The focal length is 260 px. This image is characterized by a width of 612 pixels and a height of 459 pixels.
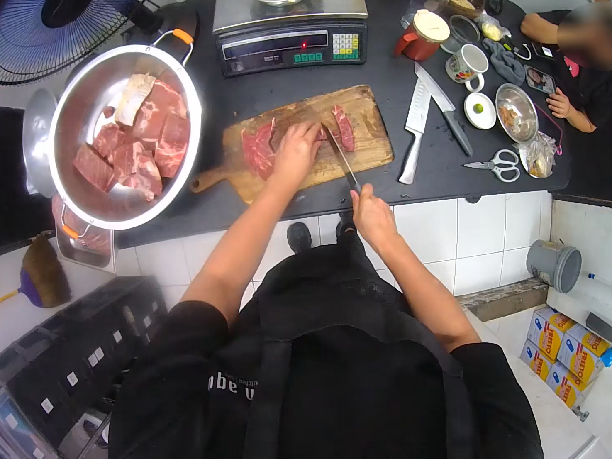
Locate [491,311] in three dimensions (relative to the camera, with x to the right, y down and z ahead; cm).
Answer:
(114.8, 50.4, 121.3)

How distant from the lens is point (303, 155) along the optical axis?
0.442 meters

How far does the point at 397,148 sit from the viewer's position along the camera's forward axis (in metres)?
0.541

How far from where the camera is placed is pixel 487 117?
48.8 centimetres

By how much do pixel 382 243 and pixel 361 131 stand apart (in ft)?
0.861

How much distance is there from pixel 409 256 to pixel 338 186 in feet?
0.819

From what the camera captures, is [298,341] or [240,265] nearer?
[298,341]

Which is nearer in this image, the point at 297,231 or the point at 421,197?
the point at 421,197

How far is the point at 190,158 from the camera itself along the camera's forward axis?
0.446 m

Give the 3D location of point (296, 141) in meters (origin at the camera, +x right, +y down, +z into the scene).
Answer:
(-0.019, -0.159, 0.445)

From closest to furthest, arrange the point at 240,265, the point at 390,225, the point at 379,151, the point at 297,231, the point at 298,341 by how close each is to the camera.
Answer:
the point at 298,341
the point at 240,265
the point at 390,225
the point at 379,151
the point at 297,231

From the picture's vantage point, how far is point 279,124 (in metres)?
0.522

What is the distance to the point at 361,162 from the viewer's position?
1.746ft

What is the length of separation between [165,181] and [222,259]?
0.296 metres

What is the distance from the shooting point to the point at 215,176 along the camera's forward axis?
55.3 centimetres

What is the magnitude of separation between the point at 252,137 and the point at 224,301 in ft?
1.163

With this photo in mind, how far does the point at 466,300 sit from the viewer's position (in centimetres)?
133.1

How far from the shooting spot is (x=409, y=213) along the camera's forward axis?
134.1 cm

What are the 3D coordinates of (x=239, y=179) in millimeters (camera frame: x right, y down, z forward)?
(-150, -113, 551)

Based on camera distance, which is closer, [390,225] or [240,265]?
[240,265]

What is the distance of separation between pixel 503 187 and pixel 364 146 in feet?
1.395

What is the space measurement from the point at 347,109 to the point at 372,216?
256 mm

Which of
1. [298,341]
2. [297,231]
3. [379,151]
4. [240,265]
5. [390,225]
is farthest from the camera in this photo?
[297,231]
